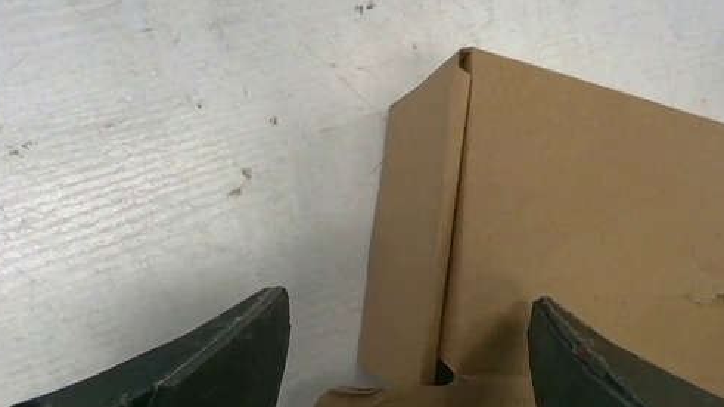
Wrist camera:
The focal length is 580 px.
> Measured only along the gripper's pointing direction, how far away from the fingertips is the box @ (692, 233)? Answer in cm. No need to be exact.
4
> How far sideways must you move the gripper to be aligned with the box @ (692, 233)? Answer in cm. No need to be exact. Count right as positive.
9
